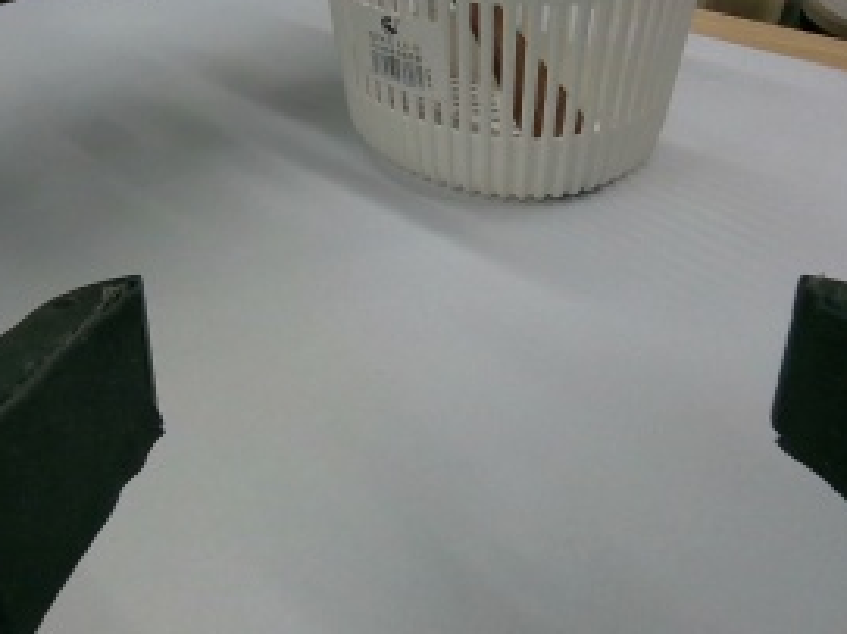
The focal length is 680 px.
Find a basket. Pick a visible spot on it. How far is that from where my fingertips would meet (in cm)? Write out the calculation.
Where the fingertips would meet: at (455, 298), depth ≈ 11.2 cm
Basket: at (507, 57), depth ≈ 23.7 cm
Ahead = object depth − fingertip depth = 23.7 − 11.2 = 12.5 cm
Right of the fingertips ≈ 2.8 cm
Down from the fingertips ≈ -7.7 cm
Total distance = √(ahead² + right² + down²) = √(12.5² + 2.8² + (-7.7)²) = 14.9 cm
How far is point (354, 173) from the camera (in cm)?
30.3
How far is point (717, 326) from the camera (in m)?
0.222
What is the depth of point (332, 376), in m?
0.213
